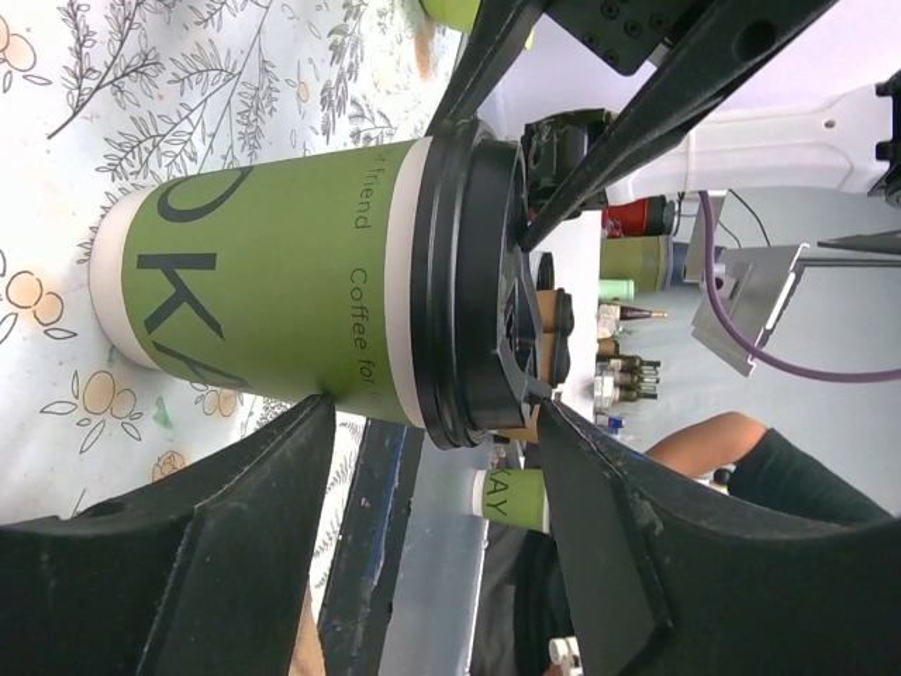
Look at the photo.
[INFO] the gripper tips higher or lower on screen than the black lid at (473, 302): Lower.
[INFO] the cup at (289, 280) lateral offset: Left 4 centimeters.
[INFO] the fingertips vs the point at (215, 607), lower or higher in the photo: Higher.
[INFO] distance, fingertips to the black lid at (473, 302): 4 centimeters.
